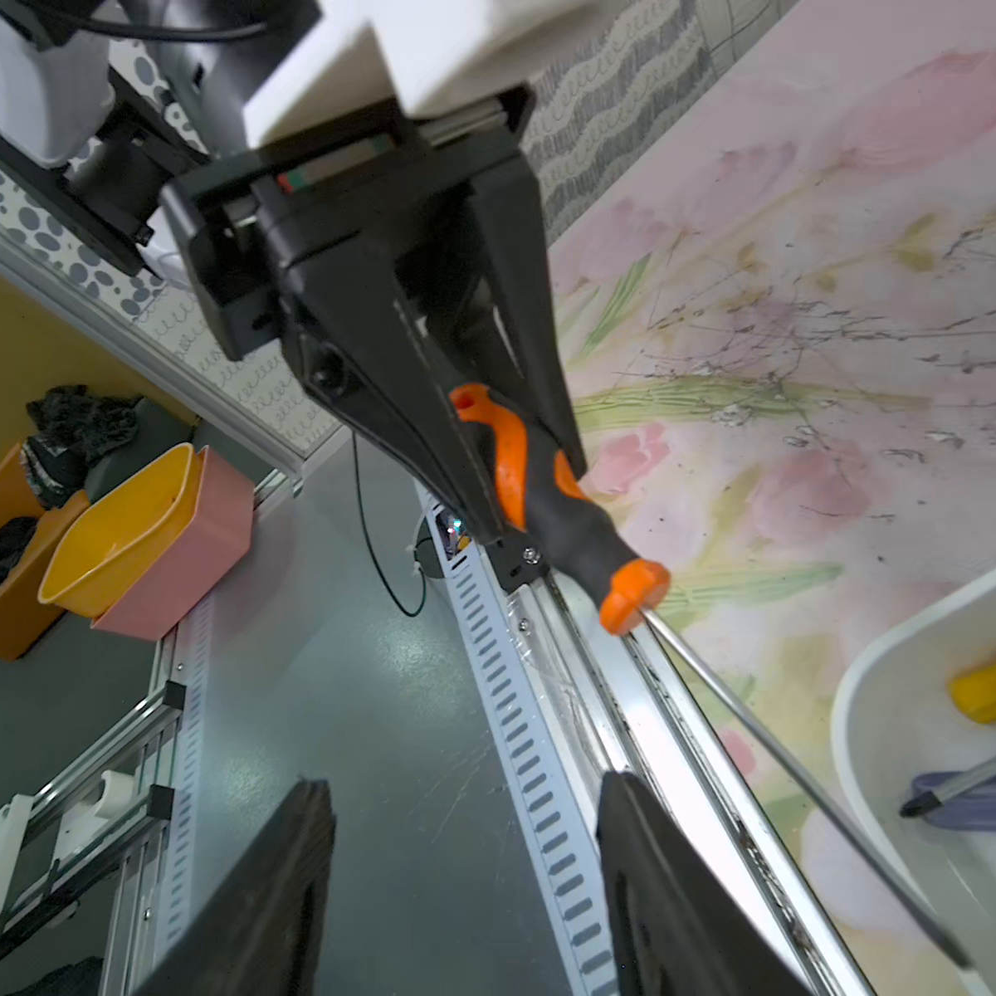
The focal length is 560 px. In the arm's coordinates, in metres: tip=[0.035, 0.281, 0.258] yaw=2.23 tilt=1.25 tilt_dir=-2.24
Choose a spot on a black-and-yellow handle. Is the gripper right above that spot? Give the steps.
Black-and-yellow handle: pixel (546, 506)
Going straight down, the gripper lands at: (794, 927)
Gap right in the image ≈ 0.015 m (measured parallel to the ground, though from here the point appears left of the landing spot)
Gap up in the image ≈ 0.063 m
Image right, in the arm's axes = (cos(yaw), sin(yaw)) = (cos(2.23), sin(2.23)) = (-0.612, 0.790)
Image up, in the arm's axes = (-sin(yaw), cos(yaw)) = (-0.790, -0.612)
Move = gap right · image right + gap up · image up = 0.015 · (-0.612, 0.790) + 0.063 · (-0.790, -0.612) = (-0.059, -0.027) m
Goal = tip + move = (0.035, 0.281) + (-0.059, -0.027) = (-0.024, 0.254) m
Distance to move = √((-0.059)² + (-0.027)²) = 0.065 m
Lined up (within 0.02 m)? 0.065 ≥ 0.02, so no
